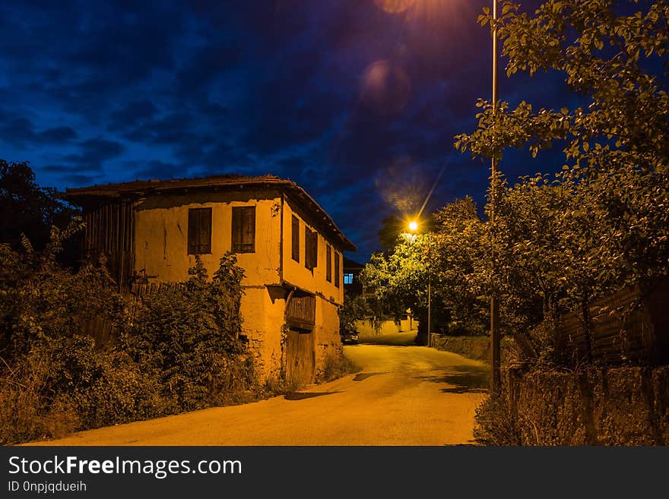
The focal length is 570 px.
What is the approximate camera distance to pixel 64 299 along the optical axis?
557 inches

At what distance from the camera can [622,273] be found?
6520 millimetres

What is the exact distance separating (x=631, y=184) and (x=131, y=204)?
55.7ft

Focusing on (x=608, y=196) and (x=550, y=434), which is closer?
(x=608, y=196)

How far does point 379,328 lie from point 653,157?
5383cm

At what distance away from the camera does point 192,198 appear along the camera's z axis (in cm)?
1919

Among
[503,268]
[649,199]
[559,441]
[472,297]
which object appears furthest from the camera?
[472,297]

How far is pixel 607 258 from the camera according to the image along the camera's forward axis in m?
6.18

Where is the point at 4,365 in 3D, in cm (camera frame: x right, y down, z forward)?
(-722, 255, 1257)

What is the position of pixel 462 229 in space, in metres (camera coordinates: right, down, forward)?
(4.17, -0.64, 18.66)

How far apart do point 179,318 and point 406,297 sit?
3118 centimetres

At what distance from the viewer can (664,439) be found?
6113mm

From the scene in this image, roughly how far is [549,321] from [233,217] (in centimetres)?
1165

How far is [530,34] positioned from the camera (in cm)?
676

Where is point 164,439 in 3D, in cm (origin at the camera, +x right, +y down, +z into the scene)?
(-297, 332, 1003)

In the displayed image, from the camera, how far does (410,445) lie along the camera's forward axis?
9219mm

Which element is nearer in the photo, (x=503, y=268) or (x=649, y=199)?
(x=649, y=199)

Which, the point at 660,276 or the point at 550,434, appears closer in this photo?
the point at 660,276

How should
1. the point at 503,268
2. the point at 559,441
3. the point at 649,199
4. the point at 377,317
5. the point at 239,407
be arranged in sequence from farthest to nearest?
the point at 377,317
the point at 239,407
the point at 503,268
the point at 559,441
the point at 649,199

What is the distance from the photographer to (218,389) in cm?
1561

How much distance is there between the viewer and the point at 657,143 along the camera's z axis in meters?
6.03

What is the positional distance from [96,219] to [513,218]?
1480cm
